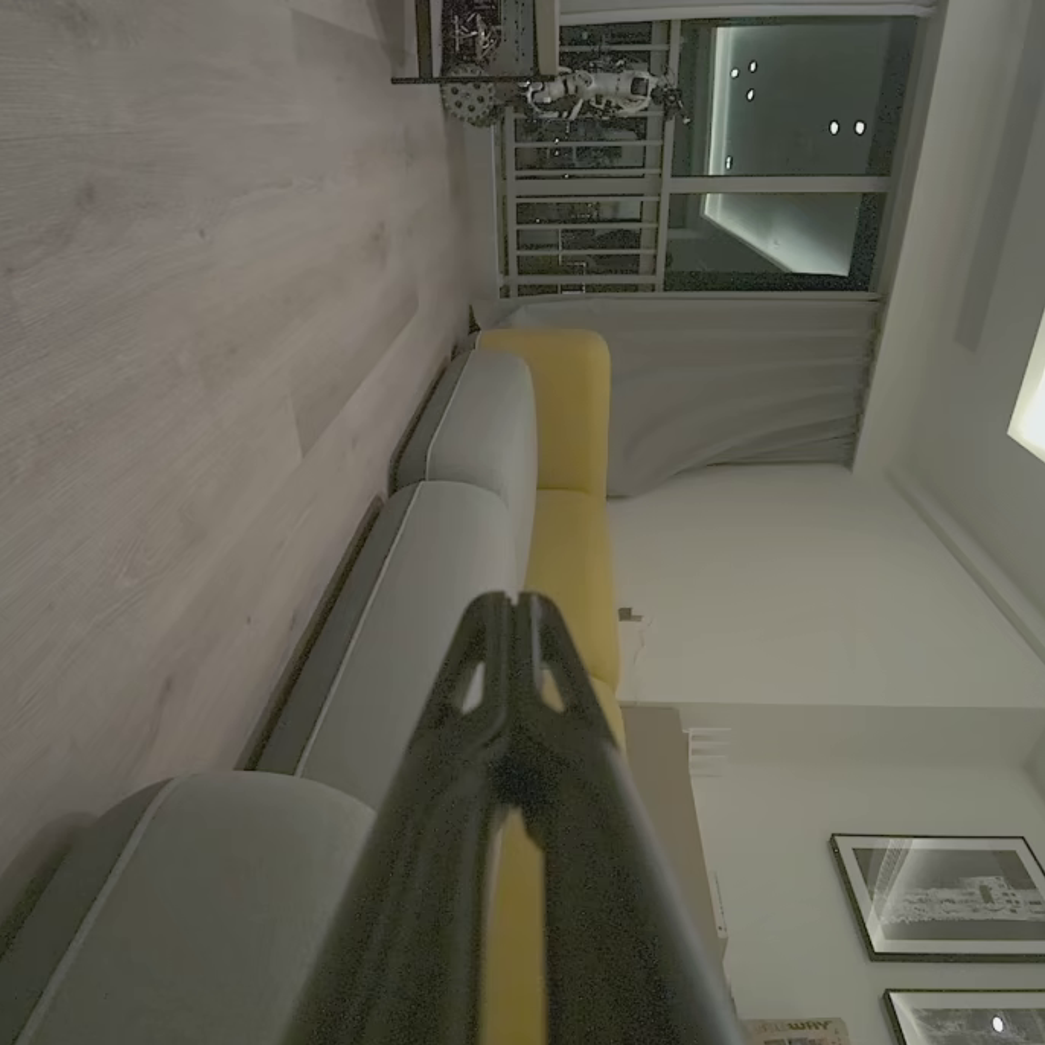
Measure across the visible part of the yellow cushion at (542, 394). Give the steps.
Real span: about 63.2 cm
Edge pixels: (540, 486), (545, 329)
Span in pixels = sqrt((545 - 540)^2 + (486 - 329)^2) = 157 px
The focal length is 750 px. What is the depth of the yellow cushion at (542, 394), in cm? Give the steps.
Depth = focal length * real span / span in pixels = 750 * 63.2 / 157 = 301.9 cm
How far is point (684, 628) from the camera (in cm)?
284.1
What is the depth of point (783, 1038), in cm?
171.3
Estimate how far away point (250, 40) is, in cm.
112.3
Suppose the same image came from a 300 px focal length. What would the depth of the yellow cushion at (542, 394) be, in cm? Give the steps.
Depth = focal length * real span / span in pixels = 300 * 63.2 / 157 = 120.8 cm
